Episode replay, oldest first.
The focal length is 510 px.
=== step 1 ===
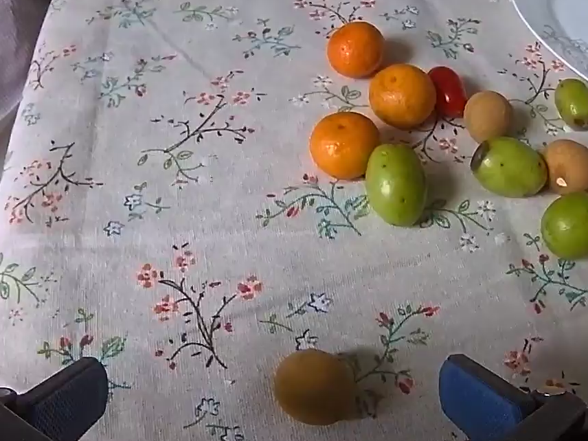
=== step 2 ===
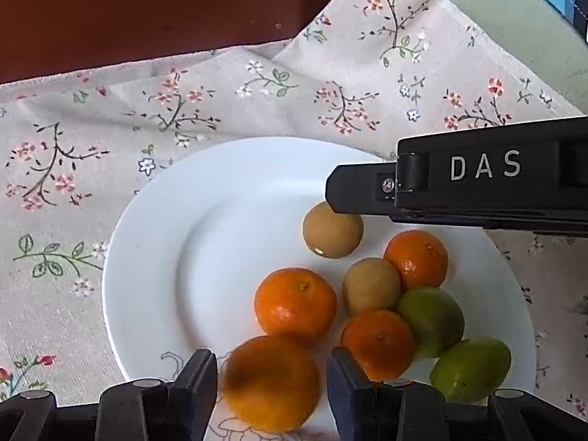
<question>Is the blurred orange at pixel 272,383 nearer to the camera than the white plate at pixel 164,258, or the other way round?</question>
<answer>the blurred orange</answer>
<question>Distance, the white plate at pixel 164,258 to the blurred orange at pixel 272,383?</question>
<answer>0.080 m</answer>
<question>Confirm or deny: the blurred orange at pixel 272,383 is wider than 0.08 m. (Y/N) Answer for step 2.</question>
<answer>N</answer>
